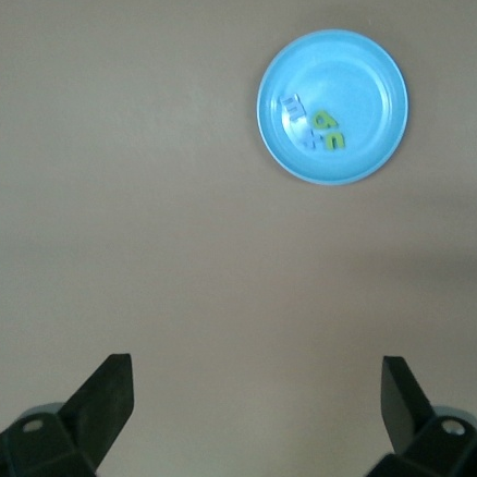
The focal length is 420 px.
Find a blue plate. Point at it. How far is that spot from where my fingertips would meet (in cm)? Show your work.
Where the fingertips would meet: pixel (256, 379), depth ≈ 16.4 cm
Blue plate: pixel (372, 69), depth ≈ 56.1 cm
Ahead = object depth - fingertip depth = 56.1 - 16.4 = 39.7 cm
Right of the fingertips ≈ 13.0 cm
Down from the fingertips ≈ -26.4 cm
Total distance = √(ahead² + right² + down²) = √(39.7² + 13.0² + (-26.4)²) = 49.4 cm
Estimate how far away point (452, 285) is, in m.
0.606
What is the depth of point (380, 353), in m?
0.631
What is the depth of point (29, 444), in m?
0.097
